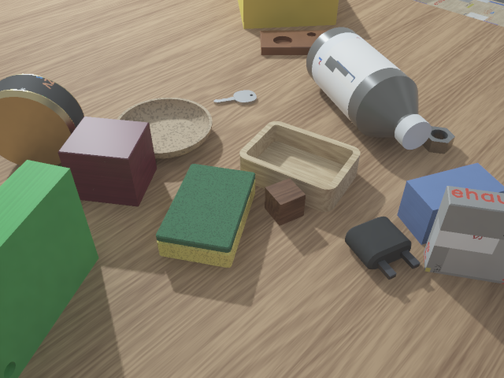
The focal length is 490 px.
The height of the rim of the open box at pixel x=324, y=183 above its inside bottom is 2 cm.
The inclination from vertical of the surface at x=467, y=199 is 90°.
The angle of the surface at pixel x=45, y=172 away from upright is 90°.
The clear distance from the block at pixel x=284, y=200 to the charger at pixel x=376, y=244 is 4 cm.
